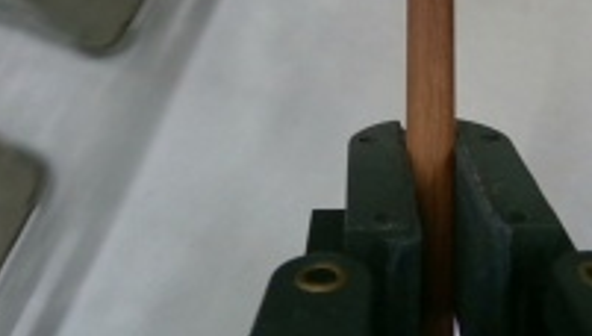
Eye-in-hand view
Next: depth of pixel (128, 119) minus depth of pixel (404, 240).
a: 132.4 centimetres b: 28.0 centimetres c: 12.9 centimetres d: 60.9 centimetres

c: 12.9 centimetres

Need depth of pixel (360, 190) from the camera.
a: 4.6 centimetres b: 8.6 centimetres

b: 8.6 centimetres

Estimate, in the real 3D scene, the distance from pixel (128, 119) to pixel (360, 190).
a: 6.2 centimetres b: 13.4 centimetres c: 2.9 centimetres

b: 13.4 centimetres

